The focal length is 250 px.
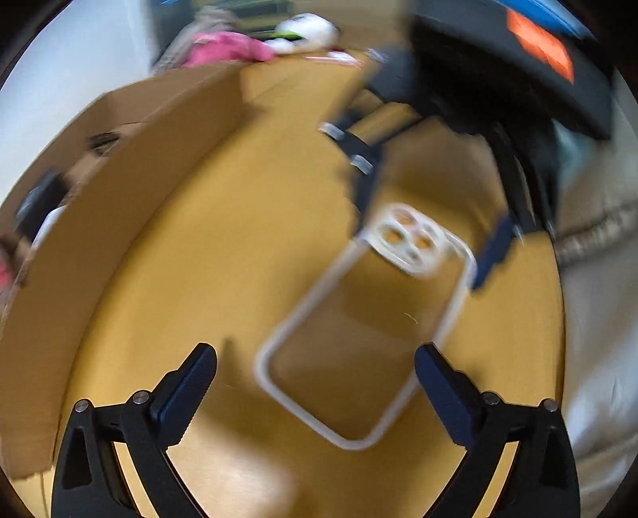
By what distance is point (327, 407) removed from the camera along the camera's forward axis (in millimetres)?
114

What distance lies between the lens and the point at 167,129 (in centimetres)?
13.3

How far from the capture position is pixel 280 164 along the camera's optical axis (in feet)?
0.671

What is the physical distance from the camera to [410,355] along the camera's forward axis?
0.126m

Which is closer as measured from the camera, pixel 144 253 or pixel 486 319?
pixel 486 319

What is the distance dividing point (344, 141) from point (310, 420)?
14.5 cm

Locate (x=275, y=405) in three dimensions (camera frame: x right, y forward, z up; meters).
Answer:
(-0.020, 0.114, -0.068)

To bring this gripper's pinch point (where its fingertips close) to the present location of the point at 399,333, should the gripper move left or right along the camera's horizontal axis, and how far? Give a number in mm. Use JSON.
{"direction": "right", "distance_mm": 49}

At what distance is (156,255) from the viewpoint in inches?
6.10

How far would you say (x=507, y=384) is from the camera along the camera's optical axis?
4.31 inches

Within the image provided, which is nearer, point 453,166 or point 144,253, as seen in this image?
point 144,253

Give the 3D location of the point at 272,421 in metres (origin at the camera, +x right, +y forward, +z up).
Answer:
(-0.022, 0.110, -0.077)

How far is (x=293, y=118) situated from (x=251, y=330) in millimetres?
249

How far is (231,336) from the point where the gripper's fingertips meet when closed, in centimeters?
4.7

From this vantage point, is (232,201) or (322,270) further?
(232,201)

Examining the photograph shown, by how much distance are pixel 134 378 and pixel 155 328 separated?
37mm

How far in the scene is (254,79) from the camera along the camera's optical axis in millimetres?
353

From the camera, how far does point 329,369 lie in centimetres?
12.3

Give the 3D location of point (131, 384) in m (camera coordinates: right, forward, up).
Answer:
(-0.116, 0.112, -0.070)

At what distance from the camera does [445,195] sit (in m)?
0.186

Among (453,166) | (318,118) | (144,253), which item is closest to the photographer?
(144,253)

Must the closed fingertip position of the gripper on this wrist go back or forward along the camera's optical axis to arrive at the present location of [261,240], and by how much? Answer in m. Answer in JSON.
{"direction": "forward", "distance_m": 0.032}

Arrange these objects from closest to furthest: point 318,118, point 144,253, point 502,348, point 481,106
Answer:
point 481,106
point 502,348
point 144,253
point 318,118

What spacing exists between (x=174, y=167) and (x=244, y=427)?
0.195 m

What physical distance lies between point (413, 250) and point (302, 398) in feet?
0.360

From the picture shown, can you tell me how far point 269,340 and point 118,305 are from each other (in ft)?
0.391

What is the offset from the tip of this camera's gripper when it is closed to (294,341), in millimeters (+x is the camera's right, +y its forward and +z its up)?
(-10, -1, -2)
